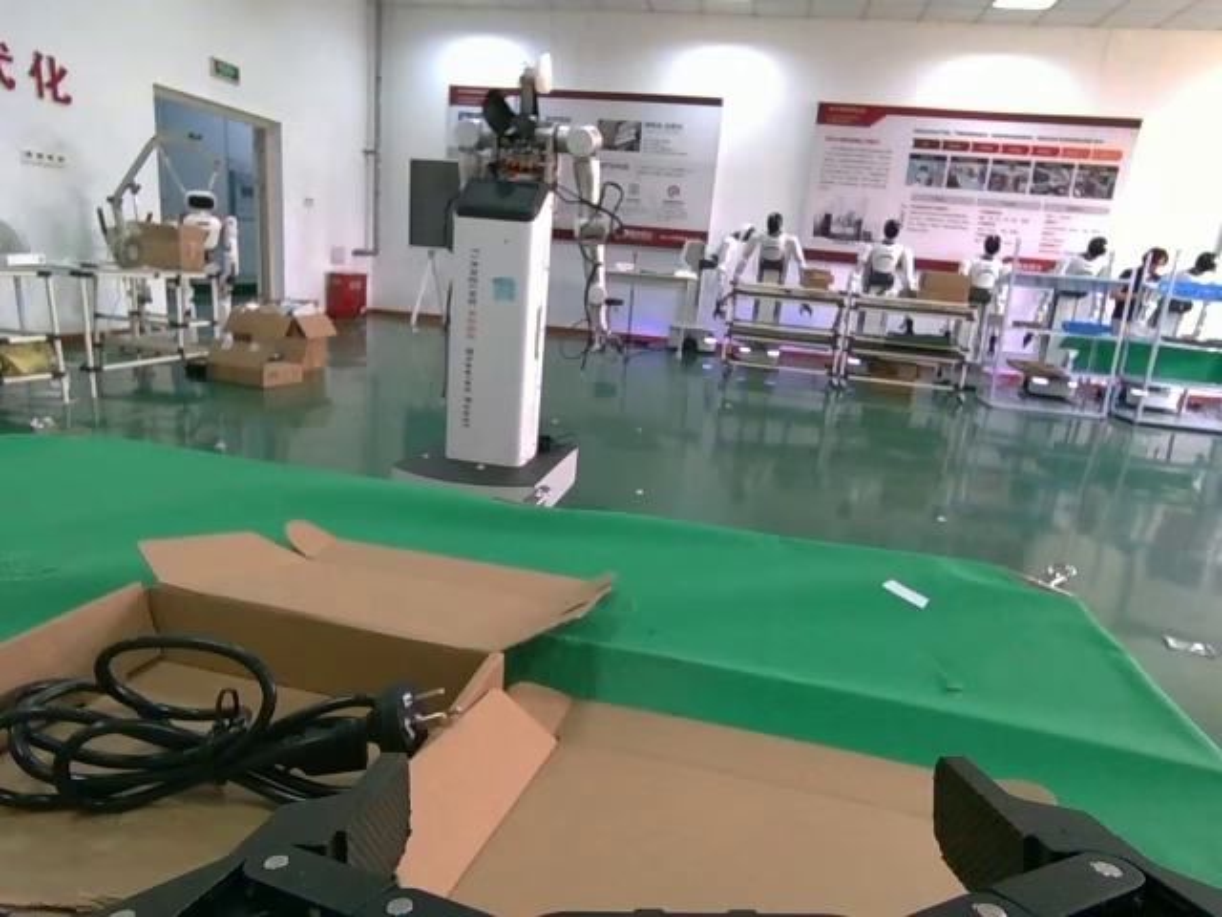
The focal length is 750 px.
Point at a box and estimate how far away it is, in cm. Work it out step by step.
Location: (167, 247)
Opposite edges: (139, 245), (202, 250)
Apparent size = sqrt((202 - 139)**2 + (250 - 245)**2) = 63 px
Actual size ~ 37.6 cm
Distance = focal length * actual size / apparent size = 750 * 37.6 / 63 = 447.6 cm
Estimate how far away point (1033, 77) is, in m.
5.709
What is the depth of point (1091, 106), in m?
5.676
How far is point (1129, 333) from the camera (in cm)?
517.1
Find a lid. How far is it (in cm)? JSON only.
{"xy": [388, 591], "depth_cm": 56.4}
